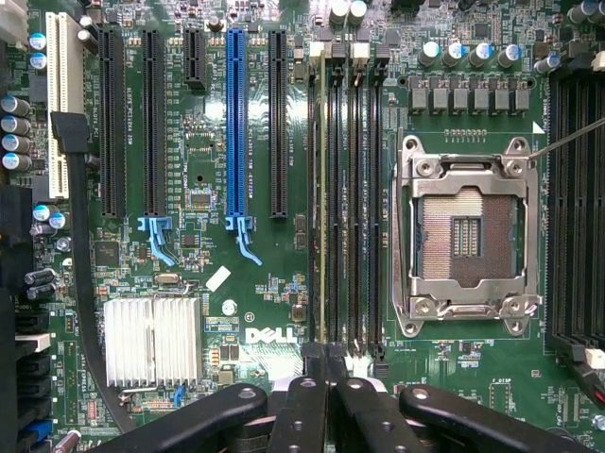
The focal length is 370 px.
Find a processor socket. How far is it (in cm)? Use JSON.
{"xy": [465, 209], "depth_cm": 18.8}
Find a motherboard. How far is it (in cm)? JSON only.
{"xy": [312, 170], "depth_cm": 18.7}
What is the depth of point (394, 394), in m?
0.19
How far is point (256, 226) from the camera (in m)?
0.19
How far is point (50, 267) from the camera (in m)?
0.19
